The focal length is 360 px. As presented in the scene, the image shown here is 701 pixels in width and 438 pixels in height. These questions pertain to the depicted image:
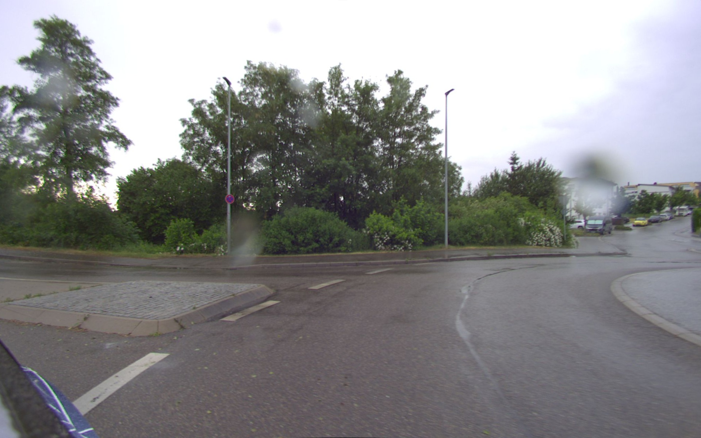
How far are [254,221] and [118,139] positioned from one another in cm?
970

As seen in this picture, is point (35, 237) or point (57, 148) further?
point (57, 148)

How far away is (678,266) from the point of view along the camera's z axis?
10.7 meters

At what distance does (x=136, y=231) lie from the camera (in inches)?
761

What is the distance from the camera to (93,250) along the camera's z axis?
17214mm

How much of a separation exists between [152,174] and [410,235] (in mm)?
16987

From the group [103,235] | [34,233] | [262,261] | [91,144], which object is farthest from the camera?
[34,233]

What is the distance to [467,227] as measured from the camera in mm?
20885

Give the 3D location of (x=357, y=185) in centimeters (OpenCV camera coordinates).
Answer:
(73, -185, 2191)

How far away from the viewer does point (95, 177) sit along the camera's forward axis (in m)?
20.1

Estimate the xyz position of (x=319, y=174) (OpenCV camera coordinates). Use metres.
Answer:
(-1.48, -2.45, 20.99)

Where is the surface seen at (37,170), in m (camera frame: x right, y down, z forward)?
(-15.49, -2.31, 18.34)

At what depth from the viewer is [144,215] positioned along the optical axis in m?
22.4

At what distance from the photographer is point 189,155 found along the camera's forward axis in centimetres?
2466

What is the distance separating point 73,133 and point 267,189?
10970mm

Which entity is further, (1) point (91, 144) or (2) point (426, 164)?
(2) point (426, 164)

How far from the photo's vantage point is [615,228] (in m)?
58.3

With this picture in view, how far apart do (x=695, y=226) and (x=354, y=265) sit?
56.0m

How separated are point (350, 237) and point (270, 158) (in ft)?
21.7

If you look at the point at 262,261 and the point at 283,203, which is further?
the point at 283,203

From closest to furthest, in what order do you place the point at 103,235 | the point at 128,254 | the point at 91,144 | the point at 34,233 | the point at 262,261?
the point at 262,261
the point at 128,254
the point at 103,235
the point at 91,144
the point at 34,233

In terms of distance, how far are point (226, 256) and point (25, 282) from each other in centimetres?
795

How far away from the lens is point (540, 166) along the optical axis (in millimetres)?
35202
